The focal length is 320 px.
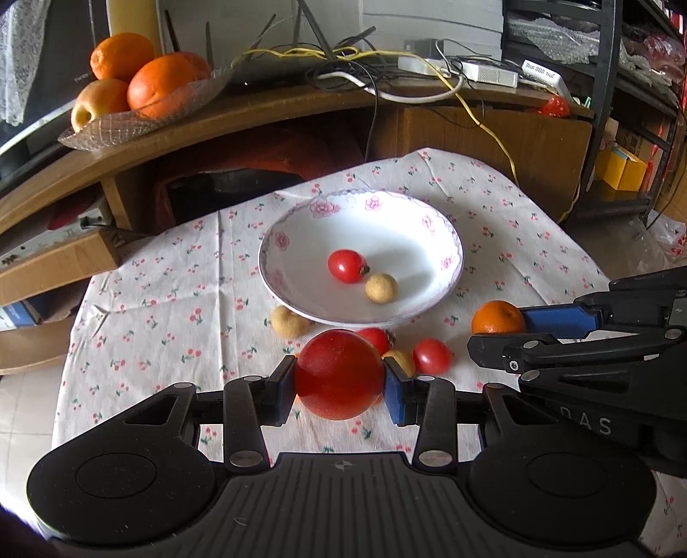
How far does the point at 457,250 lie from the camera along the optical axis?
27.2 centimetres

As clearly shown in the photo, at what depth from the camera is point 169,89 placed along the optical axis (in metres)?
0.25

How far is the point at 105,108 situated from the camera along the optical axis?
24.0cm

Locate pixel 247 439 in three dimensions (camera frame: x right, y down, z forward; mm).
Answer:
(-23, 36, 69)

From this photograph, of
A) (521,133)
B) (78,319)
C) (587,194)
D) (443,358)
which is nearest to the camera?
(443,358)

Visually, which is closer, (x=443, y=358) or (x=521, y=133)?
(x=443, y=358)

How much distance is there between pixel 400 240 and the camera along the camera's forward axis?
32.3 cm

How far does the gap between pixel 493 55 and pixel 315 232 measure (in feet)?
2.52

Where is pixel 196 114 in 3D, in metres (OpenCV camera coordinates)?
(-0.177, -0.213, 0.318)

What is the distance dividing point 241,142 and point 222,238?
187 millimetres

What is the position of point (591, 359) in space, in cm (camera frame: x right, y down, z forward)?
(8.5, 2.3, 8.3)

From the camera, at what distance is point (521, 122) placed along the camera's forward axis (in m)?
0.42

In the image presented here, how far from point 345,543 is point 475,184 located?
44.3 centimetres

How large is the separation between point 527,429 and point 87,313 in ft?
1.33

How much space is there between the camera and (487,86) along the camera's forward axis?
1.444 ft

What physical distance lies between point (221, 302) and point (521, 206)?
37.5 centimetres

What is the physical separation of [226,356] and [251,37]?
64.5 cm

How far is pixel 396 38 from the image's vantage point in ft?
1.80

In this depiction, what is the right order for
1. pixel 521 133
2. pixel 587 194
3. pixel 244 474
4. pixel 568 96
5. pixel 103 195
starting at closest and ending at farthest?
pixel 244 474
pixel 103 195
pixel 521 133
pixel 568 96
pixel 587 194

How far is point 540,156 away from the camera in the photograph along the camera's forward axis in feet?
1.54

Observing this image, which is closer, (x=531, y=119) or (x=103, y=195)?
(x=103, y=195)

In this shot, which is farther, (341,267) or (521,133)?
(521,133)

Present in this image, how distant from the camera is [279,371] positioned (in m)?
0.12
